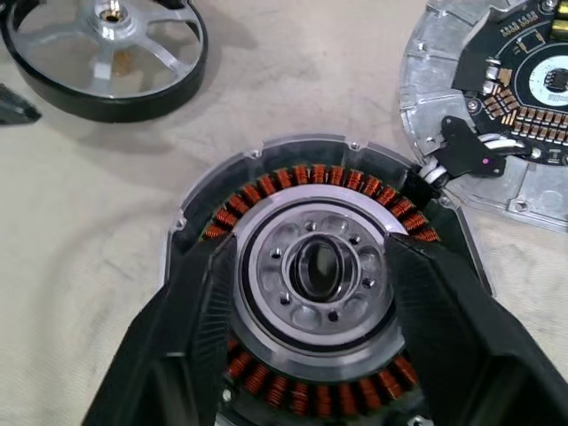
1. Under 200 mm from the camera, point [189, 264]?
yes
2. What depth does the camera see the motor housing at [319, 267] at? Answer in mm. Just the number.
97
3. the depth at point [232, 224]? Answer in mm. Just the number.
102
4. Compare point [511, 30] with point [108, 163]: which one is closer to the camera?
point [511, 30]
